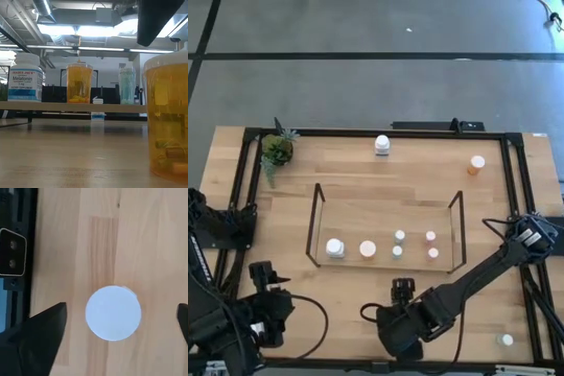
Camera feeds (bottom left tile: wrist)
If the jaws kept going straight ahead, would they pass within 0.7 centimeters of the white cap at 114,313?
No
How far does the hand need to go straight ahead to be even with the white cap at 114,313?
Roughly 0.022 meters
